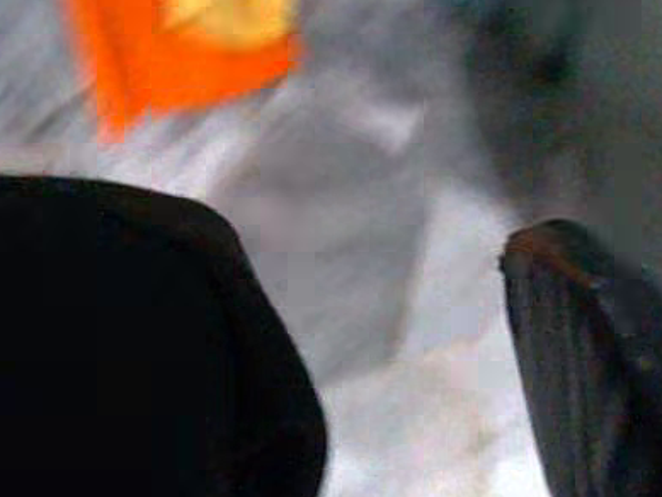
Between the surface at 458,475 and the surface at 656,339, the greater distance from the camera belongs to the surface at 458,475.
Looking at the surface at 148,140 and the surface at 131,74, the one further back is the surface at 148,140.
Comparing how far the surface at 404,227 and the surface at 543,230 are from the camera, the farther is the surface at 404,227.
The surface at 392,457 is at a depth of 817 millimetres.
